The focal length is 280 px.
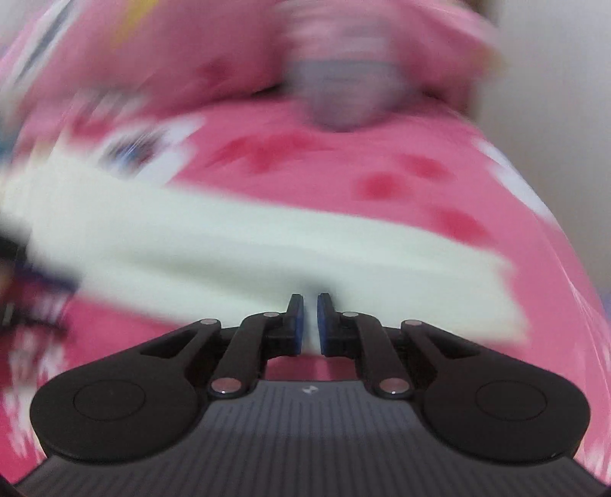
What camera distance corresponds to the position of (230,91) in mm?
400

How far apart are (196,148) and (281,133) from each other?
0.104m

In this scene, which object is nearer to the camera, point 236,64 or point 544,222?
point 544,222

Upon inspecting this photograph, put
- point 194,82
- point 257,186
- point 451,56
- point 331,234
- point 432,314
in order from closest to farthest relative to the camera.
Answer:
1. point 432,314
2. point 331,234
3. point 257,186
4. point 451,56
5. point 194,82

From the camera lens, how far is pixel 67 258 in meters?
0.161

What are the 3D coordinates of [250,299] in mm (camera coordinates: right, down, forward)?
(-31, 32, 141)

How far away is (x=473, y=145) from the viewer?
330mm

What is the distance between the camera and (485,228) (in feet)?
0.682

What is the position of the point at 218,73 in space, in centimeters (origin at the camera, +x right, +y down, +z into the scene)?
(-14.4, -25.3, 37.0)

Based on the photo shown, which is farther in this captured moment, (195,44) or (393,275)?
(195,44)

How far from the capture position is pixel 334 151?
29.6cm

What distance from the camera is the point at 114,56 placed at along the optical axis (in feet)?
1.039

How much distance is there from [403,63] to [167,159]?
0.305 metres

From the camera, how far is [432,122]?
370mm

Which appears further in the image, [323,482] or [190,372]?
[190,372]

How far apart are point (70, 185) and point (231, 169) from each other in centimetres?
21.0

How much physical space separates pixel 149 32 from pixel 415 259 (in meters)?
0.467

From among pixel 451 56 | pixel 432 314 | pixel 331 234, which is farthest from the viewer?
pixel 451 56

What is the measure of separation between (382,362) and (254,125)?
13.96 inches

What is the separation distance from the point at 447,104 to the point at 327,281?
481mm

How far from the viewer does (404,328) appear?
8.8 cm

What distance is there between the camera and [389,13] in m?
0.237

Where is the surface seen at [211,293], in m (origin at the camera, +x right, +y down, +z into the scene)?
(-0.053, 0.030, 0.141)
